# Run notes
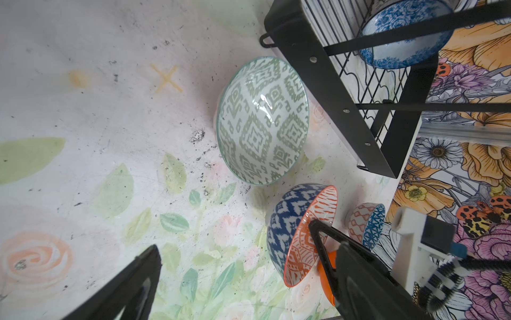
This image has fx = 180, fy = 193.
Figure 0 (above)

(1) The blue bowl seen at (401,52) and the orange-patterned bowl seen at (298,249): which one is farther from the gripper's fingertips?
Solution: The blue bowl
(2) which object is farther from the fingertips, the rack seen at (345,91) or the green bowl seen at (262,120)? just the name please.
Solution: The rack
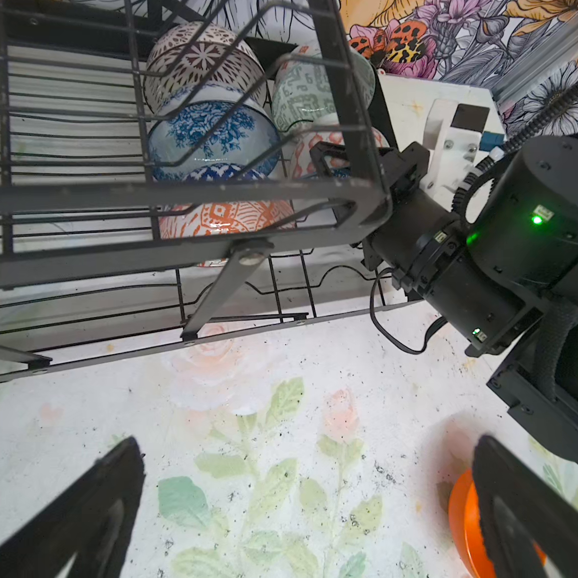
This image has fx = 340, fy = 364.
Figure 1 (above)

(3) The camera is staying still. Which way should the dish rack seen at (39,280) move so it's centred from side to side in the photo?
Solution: Right
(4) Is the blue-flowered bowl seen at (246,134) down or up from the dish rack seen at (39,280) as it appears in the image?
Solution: Up
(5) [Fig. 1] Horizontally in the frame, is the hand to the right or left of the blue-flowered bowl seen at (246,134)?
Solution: Right
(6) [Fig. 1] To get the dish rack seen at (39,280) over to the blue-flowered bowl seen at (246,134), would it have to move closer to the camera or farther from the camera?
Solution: Farther
